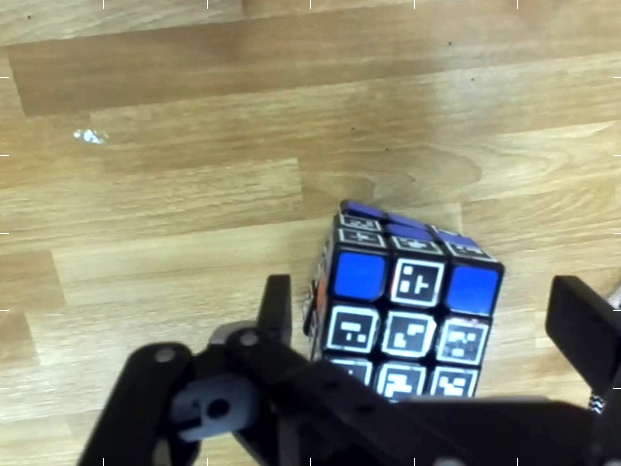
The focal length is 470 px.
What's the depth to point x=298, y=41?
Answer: 18.7 centimeters
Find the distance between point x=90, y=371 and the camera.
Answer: 22.5 centimeters
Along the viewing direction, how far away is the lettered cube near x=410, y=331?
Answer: 15.8 centimeters
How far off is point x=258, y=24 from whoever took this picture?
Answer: 18.5 centimeters
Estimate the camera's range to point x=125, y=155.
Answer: 19.9 centimeters
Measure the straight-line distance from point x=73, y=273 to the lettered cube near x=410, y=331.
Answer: 14.8 centimeters
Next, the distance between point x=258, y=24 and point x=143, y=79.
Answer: 5.0 centimeters
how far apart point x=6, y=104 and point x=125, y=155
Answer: 4.8 centimeters
